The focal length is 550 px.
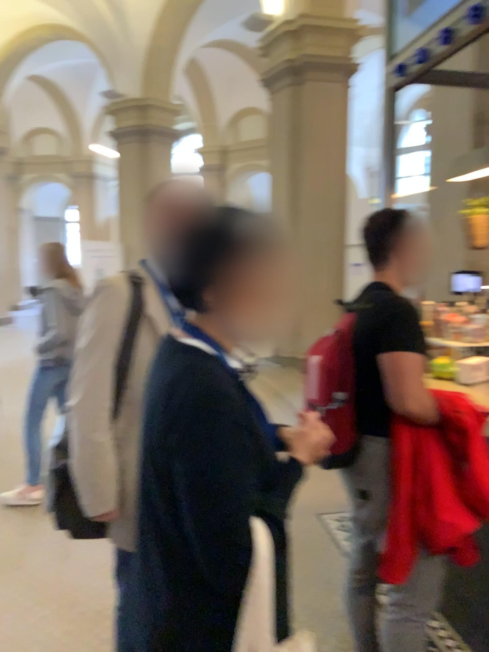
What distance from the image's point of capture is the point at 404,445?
64.2 inches

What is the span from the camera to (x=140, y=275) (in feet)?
5.13

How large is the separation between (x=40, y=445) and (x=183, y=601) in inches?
110

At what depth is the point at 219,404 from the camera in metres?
0.86

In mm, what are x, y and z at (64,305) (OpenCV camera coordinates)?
(-1160, -118, 3494)

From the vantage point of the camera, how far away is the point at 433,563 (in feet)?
5.51

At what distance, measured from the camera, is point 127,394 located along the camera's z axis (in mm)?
1514

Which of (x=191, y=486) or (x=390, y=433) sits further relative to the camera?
(x=390, y=433)

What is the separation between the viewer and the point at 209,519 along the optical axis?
0.84 m

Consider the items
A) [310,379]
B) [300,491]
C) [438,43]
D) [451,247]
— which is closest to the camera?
[310,379]

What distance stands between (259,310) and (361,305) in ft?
2.91

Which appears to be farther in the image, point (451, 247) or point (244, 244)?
point (451, 247)

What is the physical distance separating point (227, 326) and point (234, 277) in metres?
0.10

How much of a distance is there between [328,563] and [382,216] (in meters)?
1.80

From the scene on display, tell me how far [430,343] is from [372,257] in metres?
1.02

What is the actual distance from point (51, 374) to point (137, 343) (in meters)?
2.19

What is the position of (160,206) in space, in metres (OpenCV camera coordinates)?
(-0.24, -0.34, 1.56)

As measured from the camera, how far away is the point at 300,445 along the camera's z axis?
1.07 meters

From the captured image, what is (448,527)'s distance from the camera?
61.7 inches

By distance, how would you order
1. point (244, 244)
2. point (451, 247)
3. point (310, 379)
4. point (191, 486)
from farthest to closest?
1. point (451, 247)
2. point (310, 379)
3. point (244, 244)
4. point (191, 486)

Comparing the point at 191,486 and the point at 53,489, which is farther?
the point at 53,489

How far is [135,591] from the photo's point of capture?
1.04 metres

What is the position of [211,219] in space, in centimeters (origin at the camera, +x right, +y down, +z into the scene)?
(-6, -18, 91)
